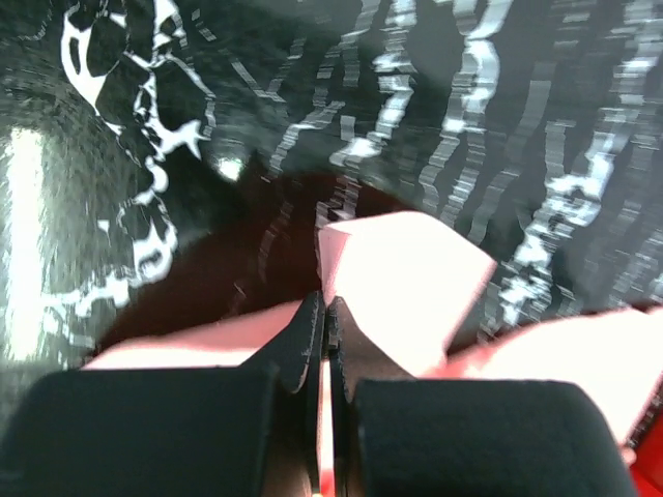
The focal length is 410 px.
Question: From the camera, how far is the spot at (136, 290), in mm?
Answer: 176 millimeters

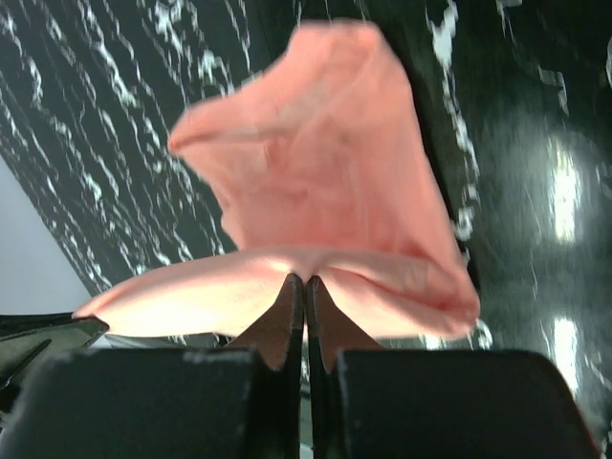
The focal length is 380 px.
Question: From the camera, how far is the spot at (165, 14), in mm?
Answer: 309 millimeters

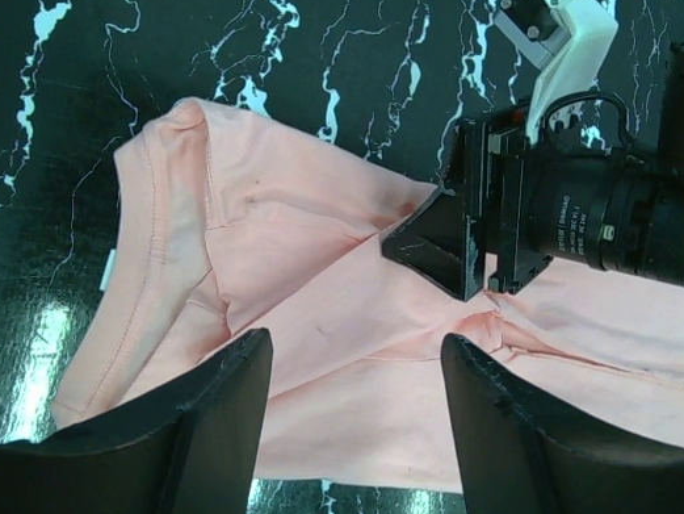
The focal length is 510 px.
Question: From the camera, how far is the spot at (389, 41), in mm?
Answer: 389 millimeters

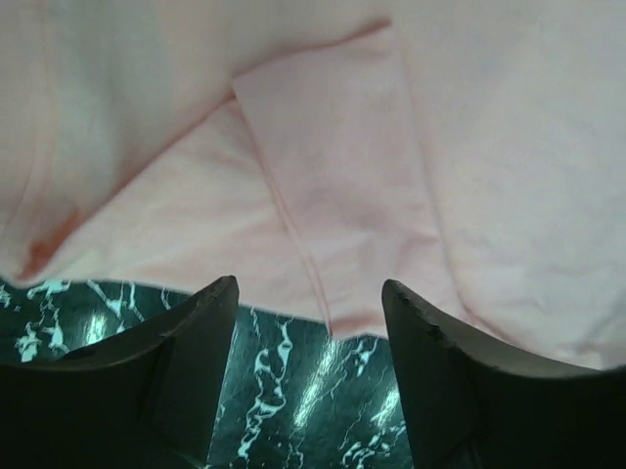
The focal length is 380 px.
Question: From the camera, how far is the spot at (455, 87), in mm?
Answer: 202 millimeters

